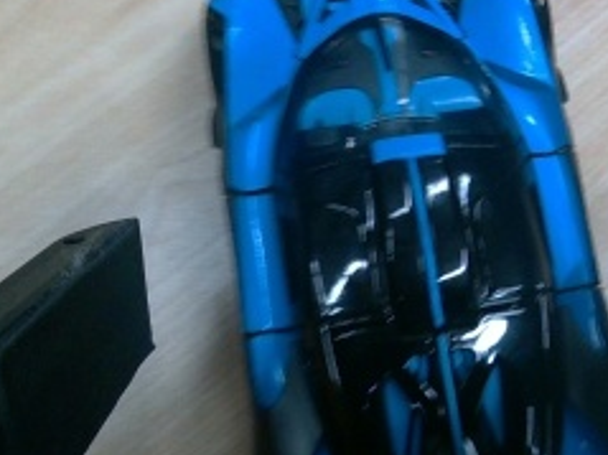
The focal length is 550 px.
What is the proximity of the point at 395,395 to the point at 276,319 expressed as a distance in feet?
0.087

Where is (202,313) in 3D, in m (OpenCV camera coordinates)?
(-0.021, 0.018, 0.119)

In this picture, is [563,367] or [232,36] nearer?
[563,367]

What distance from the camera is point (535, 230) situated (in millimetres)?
90

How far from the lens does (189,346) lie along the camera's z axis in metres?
0.118

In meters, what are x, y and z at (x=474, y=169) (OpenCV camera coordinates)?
(0.029, -0.010, 0.091)

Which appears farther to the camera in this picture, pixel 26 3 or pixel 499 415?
pixel 26 3

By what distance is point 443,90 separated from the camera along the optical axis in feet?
0.313

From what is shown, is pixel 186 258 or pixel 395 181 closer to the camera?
pixel 395 181

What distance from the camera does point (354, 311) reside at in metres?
0.088

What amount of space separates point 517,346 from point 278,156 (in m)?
0.051

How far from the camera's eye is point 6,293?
7.2 centimetres

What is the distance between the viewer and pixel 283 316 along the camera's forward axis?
0.093 meters

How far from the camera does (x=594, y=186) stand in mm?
117

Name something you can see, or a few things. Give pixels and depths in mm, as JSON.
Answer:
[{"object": "car", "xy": [405, 303], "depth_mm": 86}]

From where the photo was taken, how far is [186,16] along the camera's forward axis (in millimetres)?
135

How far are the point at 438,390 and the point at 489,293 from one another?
2.0 centimetres
